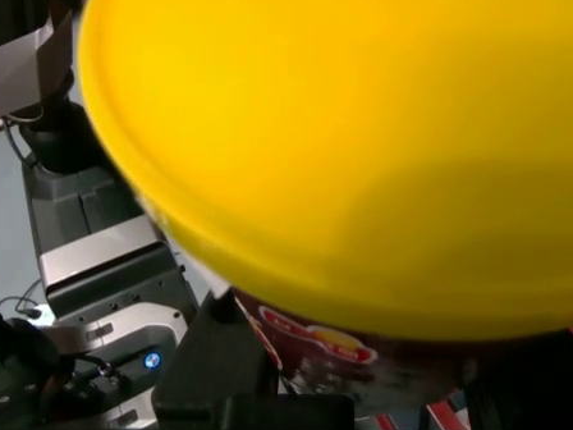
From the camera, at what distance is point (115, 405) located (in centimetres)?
47.6

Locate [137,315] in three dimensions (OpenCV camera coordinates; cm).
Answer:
(-17.5, 12.0, 52.2)

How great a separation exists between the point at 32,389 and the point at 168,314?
6.09 inches

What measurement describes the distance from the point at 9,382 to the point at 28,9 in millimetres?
372

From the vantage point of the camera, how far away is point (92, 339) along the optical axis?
0.499 m

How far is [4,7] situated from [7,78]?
79 millimetres

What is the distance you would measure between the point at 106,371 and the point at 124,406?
0.042 meters

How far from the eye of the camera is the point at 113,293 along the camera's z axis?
558 millimetres

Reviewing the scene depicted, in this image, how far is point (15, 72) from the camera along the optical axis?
51.0 centimetres

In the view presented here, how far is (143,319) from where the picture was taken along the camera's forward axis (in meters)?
0.517

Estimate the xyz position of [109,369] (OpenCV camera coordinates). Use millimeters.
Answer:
(-190, 168, 479)

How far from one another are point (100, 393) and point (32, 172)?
0.338m

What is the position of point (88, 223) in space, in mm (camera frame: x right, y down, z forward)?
(-261, 12, 592)

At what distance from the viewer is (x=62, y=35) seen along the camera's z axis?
0.510 meters

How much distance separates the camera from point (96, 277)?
21.59 inches

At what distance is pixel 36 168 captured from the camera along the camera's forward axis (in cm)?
63.6

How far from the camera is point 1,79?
1.673 ft

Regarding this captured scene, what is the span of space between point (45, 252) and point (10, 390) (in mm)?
219
